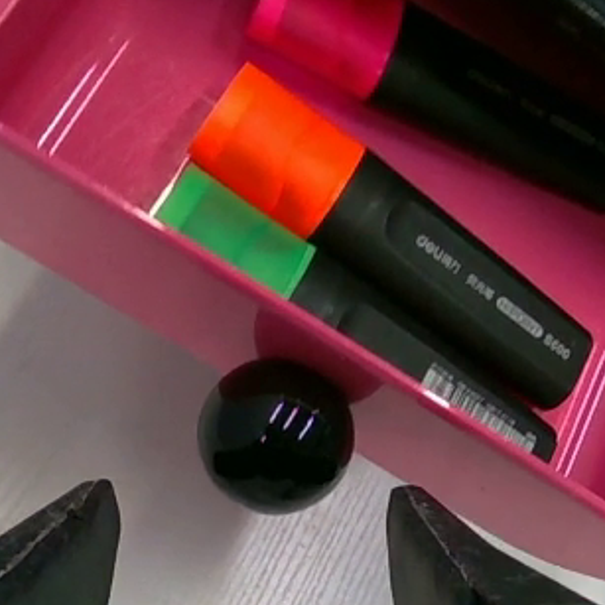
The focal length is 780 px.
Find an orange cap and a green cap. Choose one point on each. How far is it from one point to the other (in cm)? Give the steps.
Orange cap: at (292, 150), depth ≈ 16.5 cm
Green cap: at (233, 221), depth ≈ 16.1 cm
Difference in the image plane ≈ 2.0 cm
Depth difference = 16.5 - 16.1 = 0.4 cm
Total distance = √(difference in the image plane² + depth difference²) = √(2.0² + 0.4²) = 2.0 cm
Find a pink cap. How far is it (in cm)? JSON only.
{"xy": [341, 14], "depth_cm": 17.6}
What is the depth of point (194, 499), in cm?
28.6
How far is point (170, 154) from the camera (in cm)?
16.9
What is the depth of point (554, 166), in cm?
19.0
